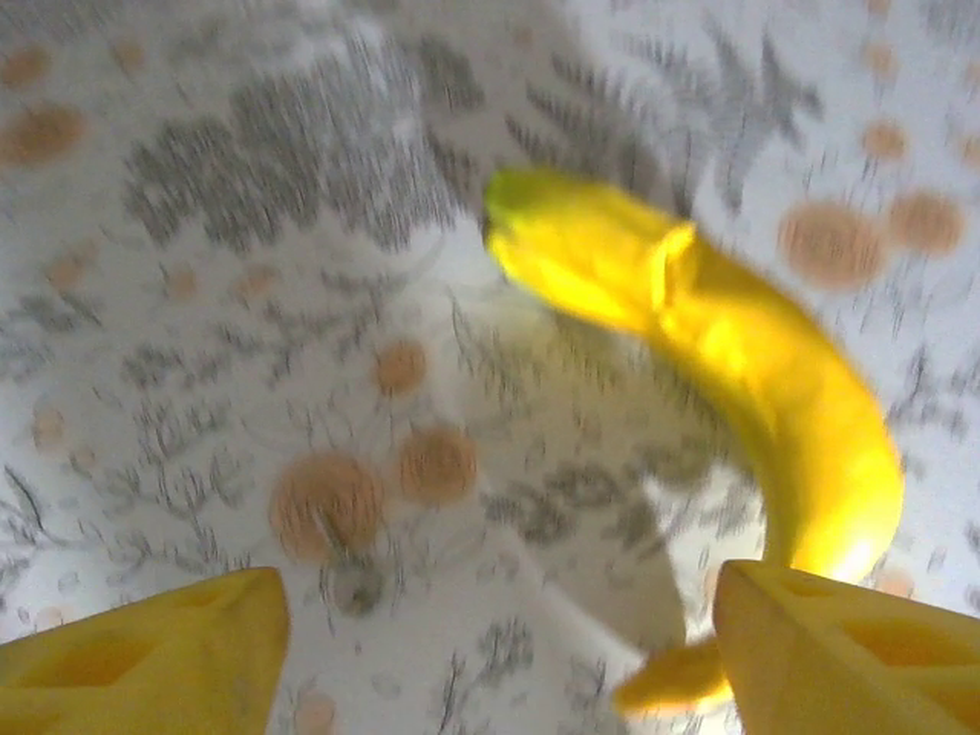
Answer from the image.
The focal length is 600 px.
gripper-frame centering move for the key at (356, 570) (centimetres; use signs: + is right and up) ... -5, -8
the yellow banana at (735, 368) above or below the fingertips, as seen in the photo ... above
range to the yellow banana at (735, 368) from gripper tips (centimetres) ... 10
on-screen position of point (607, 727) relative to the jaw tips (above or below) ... below
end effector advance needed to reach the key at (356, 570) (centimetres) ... 8
